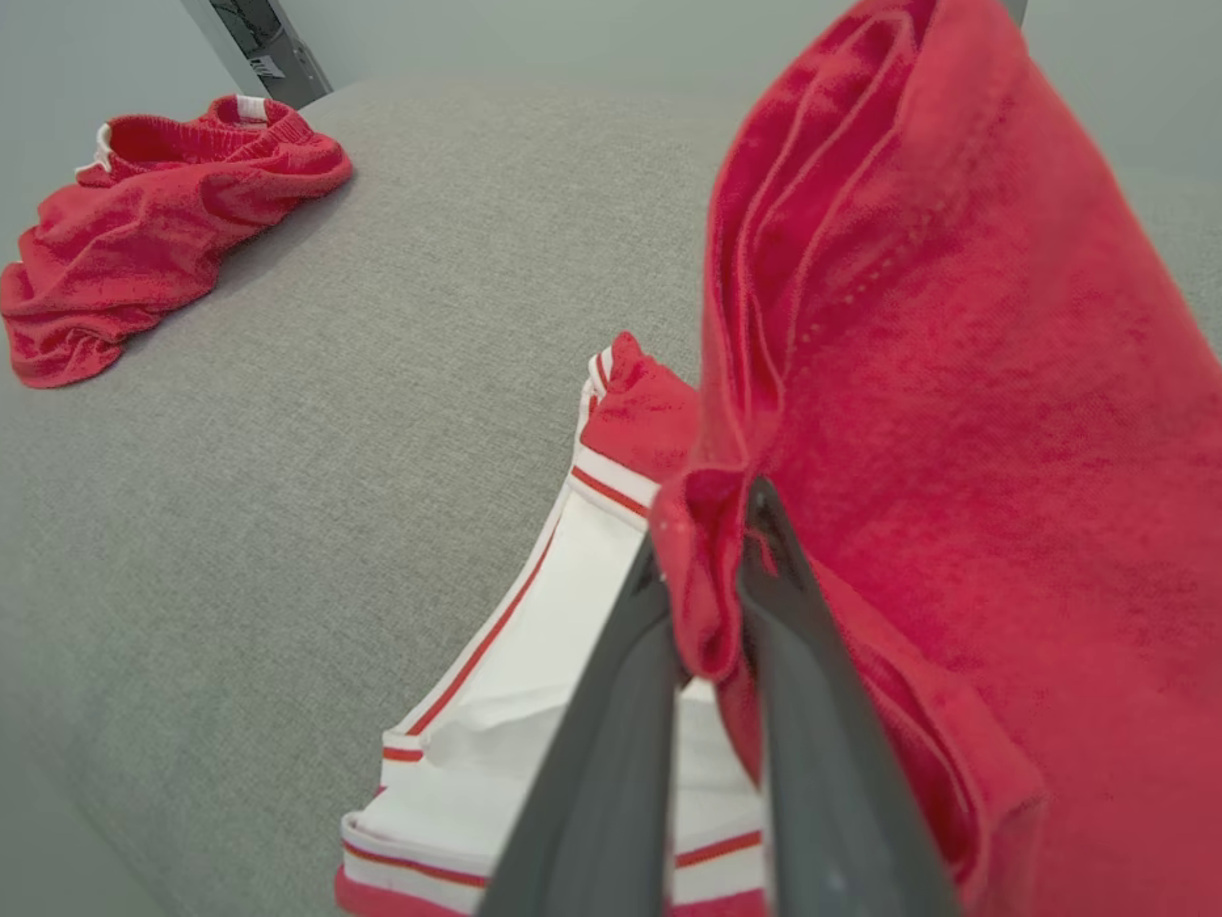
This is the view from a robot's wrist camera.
The longest measurement of the garment at column 189, row 184 is around 22.0 cm.
Seen from the camera, the grey cushion at column 218, row 531 lies at a depth of 28.2 cm.
